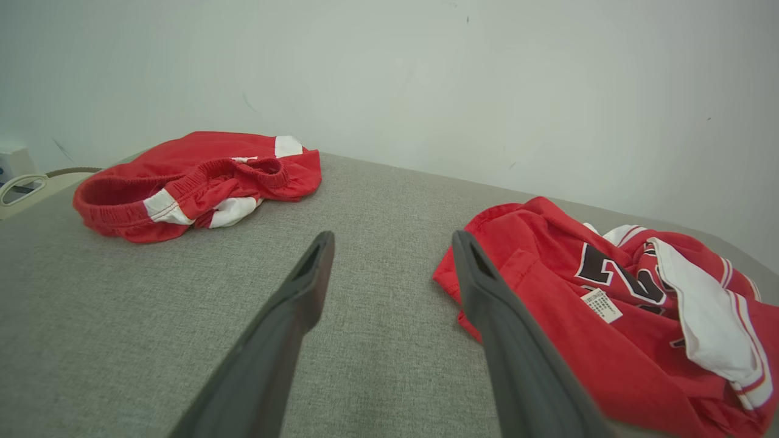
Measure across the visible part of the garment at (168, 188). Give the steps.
Real span ≈ 22.8 cm
Endpoints: (76, 209), (318, 155)
Span in pixels = √((318 − 76)² + (209 − 155)²) = 248 px
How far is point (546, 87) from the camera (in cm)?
55.6
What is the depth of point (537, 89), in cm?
55.8
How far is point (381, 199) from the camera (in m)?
0.340
